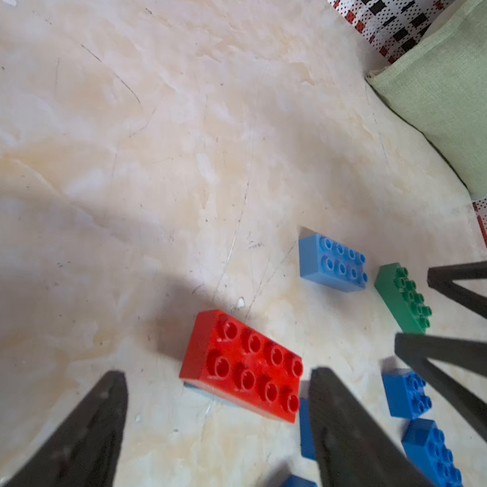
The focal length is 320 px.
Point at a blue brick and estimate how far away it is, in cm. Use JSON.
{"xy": [332, 265], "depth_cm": 25.2}
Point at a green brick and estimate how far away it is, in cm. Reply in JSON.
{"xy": [394, 286], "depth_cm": 31.1}
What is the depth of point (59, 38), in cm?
19.4
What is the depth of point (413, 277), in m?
0.38
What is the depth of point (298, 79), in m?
0.36
